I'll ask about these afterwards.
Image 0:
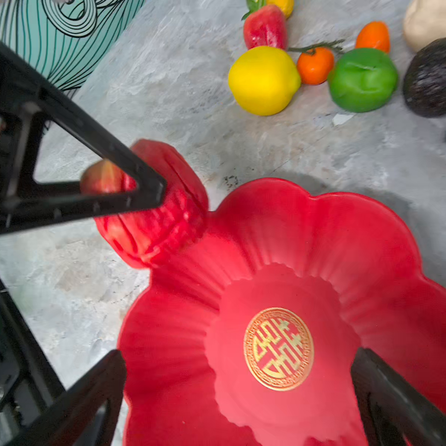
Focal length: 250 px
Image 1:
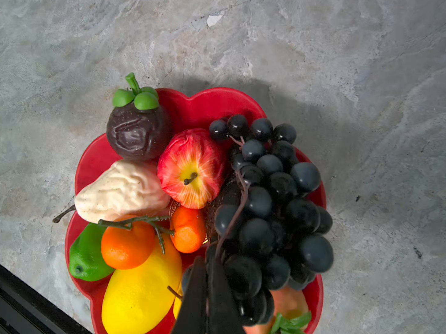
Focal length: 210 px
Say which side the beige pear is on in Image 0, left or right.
right
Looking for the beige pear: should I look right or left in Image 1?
left
